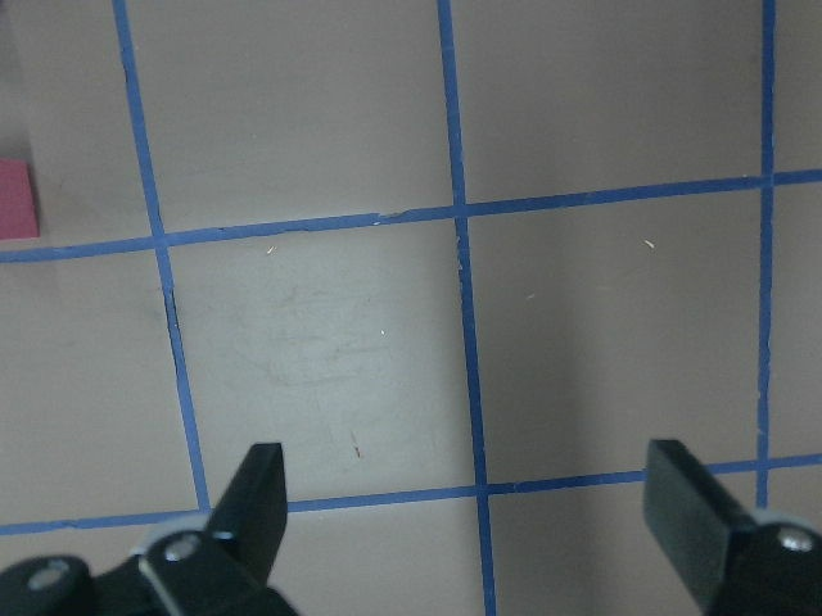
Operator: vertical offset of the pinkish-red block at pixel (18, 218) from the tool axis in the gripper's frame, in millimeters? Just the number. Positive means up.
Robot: +42
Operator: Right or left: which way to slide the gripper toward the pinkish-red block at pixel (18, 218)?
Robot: left
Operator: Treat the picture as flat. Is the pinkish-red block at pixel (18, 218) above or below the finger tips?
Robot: above
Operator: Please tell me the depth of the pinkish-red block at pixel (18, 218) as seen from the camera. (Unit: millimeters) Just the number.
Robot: 457
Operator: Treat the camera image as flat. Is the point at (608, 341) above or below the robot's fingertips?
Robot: above
